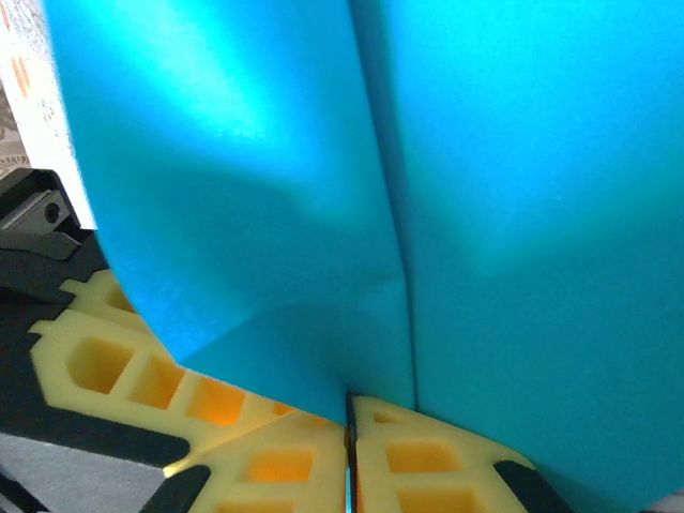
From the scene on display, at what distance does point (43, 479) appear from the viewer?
0.074m

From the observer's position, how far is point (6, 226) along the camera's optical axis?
10.8cm

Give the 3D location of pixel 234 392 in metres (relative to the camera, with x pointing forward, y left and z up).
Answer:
(0.088, 0.023, -0.029)

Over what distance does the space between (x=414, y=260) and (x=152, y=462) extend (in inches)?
2.21

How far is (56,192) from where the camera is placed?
0.124 meters

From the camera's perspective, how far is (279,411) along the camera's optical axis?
0.084 m

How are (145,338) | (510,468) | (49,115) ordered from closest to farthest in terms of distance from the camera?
(510,468) < (145,338) < (49,115)

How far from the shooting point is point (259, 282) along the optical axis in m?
0.066

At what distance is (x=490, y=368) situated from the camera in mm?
68

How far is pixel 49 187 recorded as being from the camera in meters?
0.124

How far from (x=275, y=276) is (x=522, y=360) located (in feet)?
0.133

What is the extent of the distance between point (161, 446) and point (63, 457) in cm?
1.5

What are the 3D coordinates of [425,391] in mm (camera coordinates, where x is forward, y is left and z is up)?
(79, -16, -25)

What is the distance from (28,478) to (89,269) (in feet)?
0.137

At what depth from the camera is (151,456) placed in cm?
7.1

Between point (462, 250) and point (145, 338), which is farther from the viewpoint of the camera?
point (145, 338)

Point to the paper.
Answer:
[503, 214]

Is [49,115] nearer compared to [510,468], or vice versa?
[510,468]
